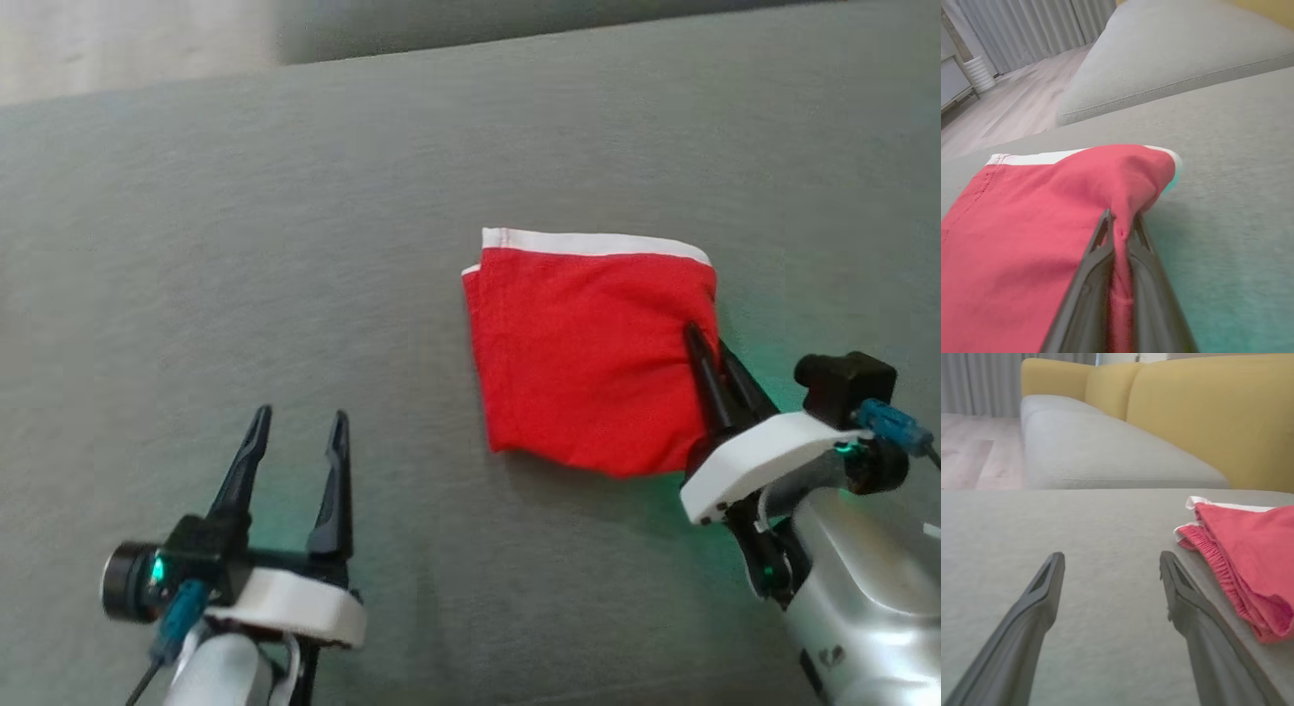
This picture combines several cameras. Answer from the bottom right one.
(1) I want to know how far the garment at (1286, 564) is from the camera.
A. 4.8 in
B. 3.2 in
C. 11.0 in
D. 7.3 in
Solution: D
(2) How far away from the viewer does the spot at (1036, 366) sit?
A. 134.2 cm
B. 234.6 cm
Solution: B
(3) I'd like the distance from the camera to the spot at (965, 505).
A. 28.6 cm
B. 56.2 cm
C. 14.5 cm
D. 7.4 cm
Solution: A
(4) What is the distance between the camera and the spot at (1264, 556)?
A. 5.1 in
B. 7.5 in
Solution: B
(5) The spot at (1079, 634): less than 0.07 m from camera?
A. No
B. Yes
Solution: A
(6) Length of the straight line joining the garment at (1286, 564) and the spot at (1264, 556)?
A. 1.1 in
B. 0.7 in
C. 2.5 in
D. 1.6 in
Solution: B
